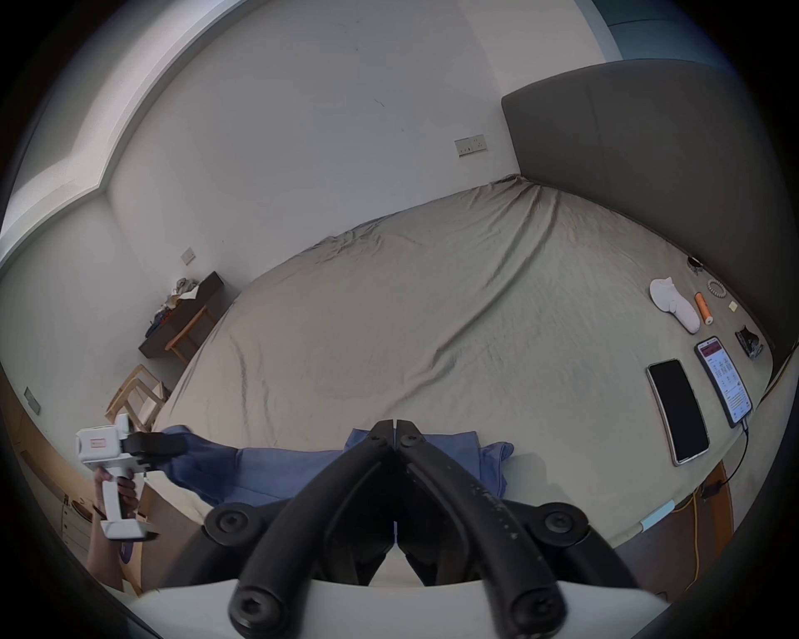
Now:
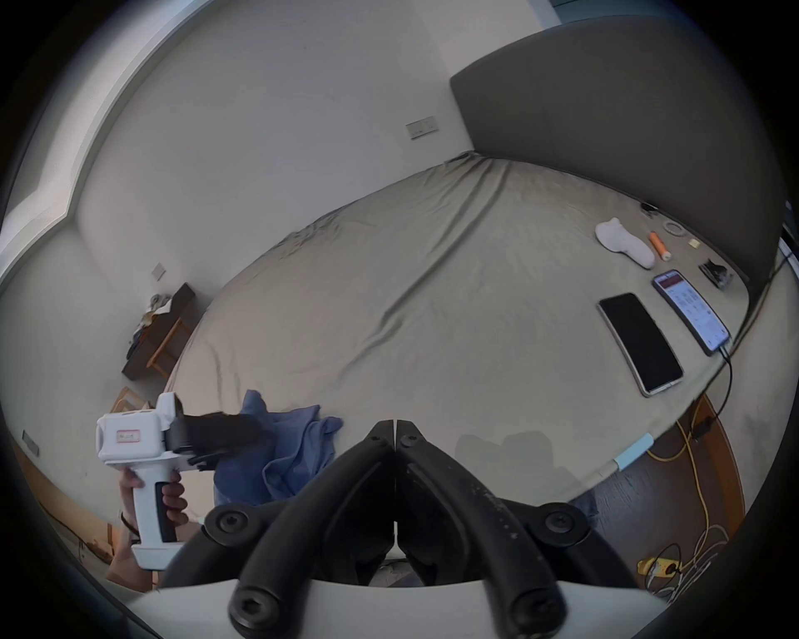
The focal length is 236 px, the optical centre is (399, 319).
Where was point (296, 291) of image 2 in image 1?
[334, 303]
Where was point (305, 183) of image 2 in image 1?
[347, 188]
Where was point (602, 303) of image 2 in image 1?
[651, 368]
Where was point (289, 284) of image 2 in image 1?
[326, 294]
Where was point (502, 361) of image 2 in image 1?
[555, 419]
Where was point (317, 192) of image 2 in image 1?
[359, 199]
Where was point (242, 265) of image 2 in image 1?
[274, 262]
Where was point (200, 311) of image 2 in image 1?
[226, 302]
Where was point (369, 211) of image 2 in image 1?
[413, 227]
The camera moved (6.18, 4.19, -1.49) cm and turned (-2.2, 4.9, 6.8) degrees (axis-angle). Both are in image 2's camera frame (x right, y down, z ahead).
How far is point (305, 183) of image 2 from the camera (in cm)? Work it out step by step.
Same point in image 1: (347, 188)
Lens distortion: too large to triangulate
Depth ≈ 117.6 cm
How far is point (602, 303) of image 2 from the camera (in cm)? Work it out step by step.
Same point in image 1: (651, 368)
Lens distortion: too large to triangulate
Depth ≈ 25.4 cm
